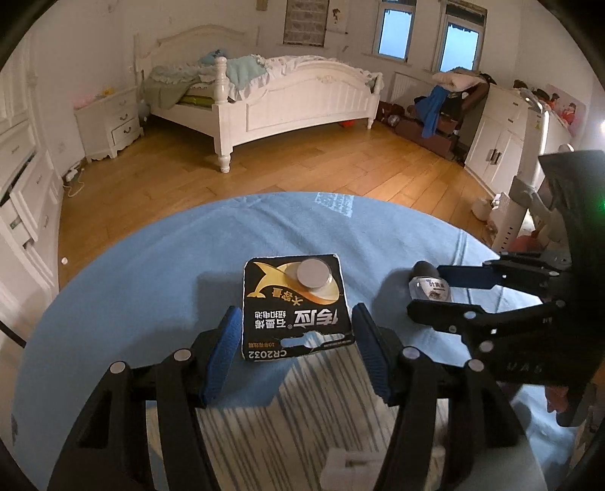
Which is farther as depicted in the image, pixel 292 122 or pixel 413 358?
pixel 292 122

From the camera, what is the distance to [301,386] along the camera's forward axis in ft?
0.378

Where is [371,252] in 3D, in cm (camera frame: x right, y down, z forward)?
(5.9, 0.0, 18.1)

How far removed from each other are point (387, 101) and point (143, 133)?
3216 millimetres

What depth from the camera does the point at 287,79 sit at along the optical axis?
118.3 centimetres

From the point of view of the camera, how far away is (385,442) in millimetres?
93

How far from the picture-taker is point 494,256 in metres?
0.195

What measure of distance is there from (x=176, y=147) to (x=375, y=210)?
1.927 m

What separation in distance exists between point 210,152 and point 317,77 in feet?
3.186

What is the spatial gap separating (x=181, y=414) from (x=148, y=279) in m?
0.125

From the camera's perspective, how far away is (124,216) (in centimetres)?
100.8

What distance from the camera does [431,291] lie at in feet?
0.476

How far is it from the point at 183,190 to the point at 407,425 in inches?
54.09

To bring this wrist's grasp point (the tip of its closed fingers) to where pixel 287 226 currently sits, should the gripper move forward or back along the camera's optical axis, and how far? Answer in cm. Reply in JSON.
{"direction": "forward", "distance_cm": 5.8}

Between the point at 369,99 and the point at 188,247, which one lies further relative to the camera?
the point at 369,99

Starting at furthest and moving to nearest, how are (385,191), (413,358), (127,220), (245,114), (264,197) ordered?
(385,191) → (245,114) → (127,220) → (264,197) → (413,358)

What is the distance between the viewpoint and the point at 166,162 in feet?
4.641

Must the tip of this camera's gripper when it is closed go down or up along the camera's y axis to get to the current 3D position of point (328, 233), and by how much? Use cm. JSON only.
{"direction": "up", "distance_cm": 5.0}

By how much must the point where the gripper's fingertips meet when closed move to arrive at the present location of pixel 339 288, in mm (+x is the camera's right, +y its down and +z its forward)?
(24, -14, 1)

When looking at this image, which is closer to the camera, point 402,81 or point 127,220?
point 127,220

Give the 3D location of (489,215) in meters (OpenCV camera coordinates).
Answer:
(1.386, -0.268, 1.235)

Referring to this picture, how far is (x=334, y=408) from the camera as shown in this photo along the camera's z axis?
10.8 centimetres

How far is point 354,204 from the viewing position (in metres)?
0.217

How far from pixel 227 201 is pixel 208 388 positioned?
168 mm

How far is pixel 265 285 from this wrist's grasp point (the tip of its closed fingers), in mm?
24

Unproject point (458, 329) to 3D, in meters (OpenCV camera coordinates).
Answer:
(0.089, 0.043, 0.101)

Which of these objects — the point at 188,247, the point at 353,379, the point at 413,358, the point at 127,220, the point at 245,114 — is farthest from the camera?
the point at 245,114
